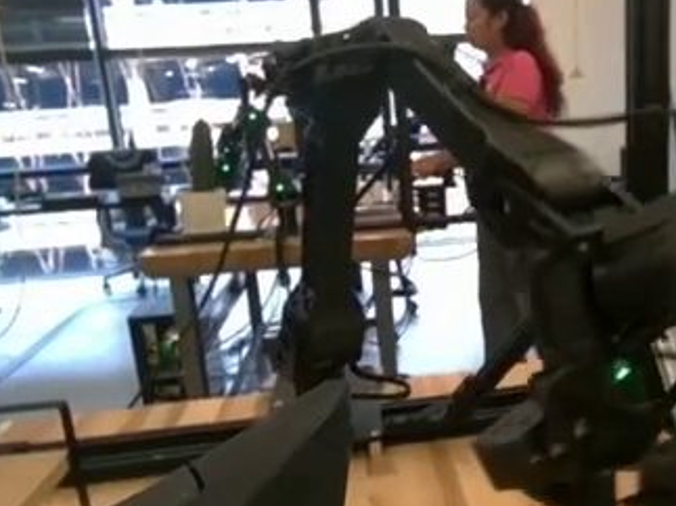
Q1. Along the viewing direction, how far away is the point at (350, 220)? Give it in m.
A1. Approx. 0.63 meters

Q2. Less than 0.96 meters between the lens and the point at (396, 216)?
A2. Nope

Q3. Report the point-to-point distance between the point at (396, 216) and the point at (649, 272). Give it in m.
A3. Approx. 1.89 meters

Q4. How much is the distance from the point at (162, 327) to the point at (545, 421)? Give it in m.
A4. Approx. 2.35 meters

